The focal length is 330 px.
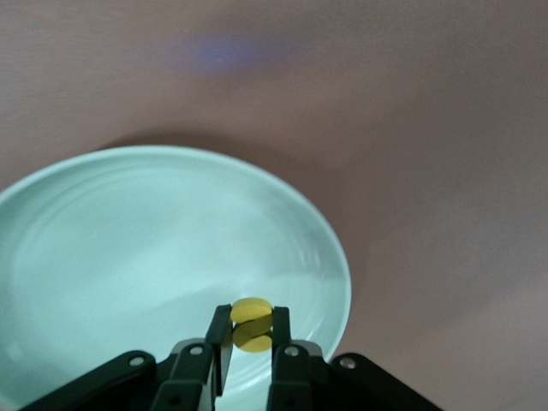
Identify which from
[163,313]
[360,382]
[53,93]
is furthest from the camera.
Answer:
[163,313]

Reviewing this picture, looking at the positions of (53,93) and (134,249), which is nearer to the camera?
(53,93)

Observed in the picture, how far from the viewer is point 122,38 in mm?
137

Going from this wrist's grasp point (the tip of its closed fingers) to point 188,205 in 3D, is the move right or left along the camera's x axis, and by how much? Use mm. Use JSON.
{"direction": "left", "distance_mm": 34}

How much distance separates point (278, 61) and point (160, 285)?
0.136 m

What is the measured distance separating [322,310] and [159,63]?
0.534ft

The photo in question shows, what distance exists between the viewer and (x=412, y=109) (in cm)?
17.3

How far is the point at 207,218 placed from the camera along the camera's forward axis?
0.576 ft

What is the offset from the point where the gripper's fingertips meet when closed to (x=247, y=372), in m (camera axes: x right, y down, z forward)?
(-0.009, 0.054, 0.063)

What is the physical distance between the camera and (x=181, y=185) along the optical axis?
0.162 metres

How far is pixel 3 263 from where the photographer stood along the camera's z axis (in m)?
0.159

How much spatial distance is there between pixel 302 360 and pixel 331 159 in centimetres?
10.4

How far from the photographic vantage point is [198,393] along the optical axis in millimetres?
90

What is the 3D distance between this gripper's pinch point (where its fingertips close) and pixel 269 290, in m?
0.042

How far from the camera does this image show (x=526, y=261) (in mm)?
240

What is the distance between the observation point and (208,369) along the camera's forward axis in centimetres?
10.9

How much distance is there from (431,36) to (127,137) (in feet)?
0.504

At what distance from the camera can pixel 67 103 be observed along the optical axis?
0.473 feet

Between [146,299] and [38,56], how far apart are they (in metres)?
0.131

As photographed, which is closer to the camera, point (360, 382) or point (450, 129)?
point (360, 382)

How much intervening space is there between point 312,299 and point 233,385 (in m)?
0.088

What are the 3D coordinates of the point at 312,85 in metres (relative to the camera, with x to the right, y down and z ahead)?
(0.017, -0.059, 0.159)

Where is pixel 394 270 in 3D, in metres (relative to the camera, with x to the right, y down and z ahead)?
(0.079, 0.042, 0.221)

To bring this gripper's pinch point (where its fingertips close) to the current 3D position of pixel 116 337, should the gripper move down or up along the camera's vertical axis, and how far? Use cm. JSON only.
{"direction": "down", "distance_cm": 1.9}

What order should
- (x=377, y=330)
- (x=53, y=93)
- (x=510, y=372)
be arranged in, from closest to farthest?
(x=53, y=93) → (x=377, y=330) → (x=510, y=372)

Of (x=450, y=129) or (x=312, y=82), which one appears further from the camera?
(x=450, y=129)

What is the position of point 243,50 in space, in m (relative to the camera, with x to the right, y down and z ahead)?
(-0.015, -0.070, 0.148)
